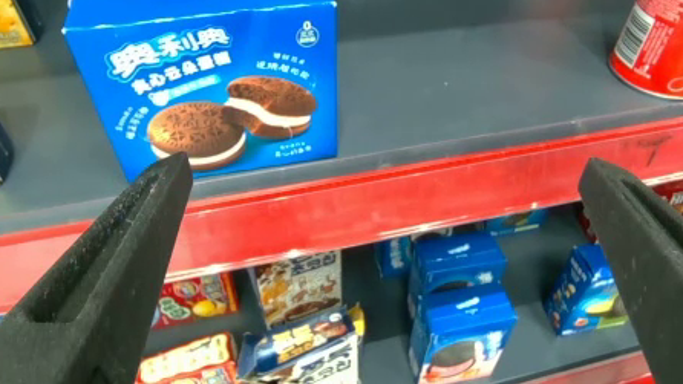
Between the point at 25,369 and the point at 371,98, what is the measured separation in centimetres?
26.6

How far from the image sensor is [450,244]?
0.59m

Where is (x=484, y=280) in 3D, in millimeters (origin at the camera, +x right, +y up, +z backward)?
(165, -102, -572)

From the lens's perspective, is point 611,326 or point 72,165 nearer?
point 72,165

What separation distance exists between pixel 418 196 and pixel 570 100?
0.401 feet

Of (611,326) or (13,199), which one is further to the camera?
(611,326)

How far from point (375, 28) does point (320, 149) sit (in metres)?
0.15

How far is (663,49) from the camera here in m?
0.30

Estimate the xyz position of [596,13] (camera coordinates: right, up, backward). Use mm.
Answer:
(202, 142, -396)

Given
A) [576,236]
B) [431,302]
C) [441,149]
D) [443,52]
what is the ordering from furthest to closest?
[576,236] → [431,302] → [443,52] → [441,149]

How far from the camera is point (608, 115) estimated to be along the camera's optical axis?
1.001ft

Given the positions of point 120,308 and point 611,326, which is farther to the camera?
point 611,326

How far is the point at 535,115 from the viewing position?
0.997ft

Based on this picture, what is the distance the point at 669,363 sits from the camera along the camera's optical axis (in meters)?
0.09

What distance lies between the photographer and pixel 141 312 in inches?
3.78

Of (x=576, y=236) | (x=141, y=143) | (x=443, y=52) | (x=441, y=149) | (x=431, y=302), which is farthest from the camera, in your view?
(x=576, y=236)

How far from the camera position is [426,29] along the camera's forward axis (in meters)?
0.37

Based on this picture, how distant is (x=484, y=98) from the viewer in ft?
1.04

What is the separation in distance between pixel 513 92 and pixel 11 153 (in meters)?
0.30

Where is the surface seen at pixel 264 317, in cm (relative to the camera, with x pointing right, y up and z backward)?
(-9.7, -15.8, -62.6)

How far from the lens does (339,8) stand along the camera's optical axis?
1.301 feet

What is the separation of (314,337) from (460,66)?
0.934 feet

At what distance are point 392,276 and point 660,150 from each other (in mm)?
424
